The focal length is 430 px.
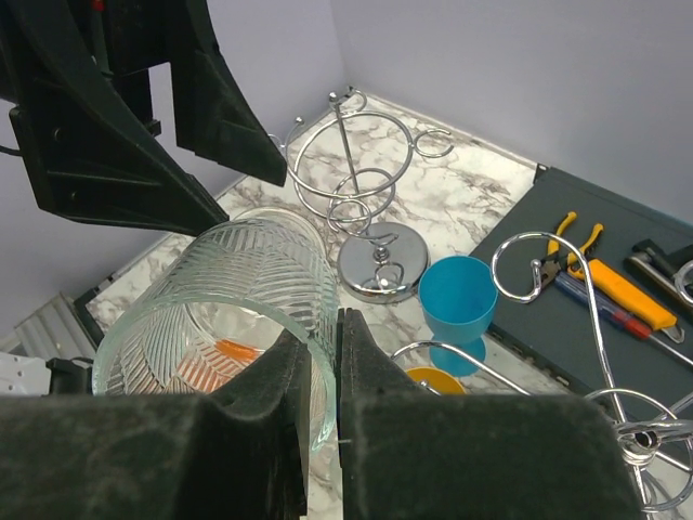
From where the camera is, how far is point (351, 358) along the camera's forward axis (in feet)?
0.32

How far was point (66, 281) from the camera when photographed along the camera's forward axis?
2.523 feet

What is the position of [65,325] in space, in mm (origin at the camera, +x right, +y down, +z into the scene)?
(-495, 109, 731)

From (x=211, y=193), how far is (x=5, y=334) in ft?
1.45

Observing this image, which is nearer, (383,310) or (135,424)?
(135,424)

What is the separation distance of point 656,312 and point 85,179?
58.5cm

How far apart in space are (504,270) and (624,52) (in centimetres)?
31.1

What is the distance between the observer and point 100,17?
190 millimetres

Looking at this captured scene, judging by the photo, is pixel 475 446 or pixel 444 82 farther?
pixel 444 82

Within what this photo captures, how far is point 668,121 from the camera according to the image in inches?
21.34

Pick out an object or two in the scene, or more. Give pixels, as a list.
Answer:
- wine glass (233,314)

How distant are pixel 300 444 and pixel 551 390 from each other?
0.53 metres

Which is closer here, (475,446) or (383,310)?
(475,446)

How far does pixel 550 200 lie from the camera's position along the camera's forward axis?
2.096 feet

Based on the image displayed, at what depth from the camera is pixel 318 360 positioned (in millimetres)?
117

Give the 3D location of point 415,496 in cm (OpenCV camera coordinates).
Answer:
(0.4, 1.6, 2.9)

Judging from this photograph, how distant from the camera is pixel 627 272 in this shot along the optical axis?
1.799 feet

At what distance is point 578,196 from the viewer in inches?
24.93
